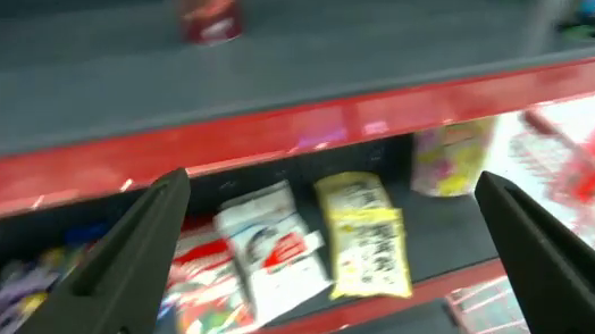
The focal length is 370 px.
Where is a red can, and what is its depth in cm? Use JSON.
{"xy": [210, 16], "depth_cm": 37.8}
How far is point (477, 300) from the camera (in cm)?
112.5
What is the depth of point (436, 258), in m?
0.702
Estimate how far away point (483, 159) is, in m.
0.763
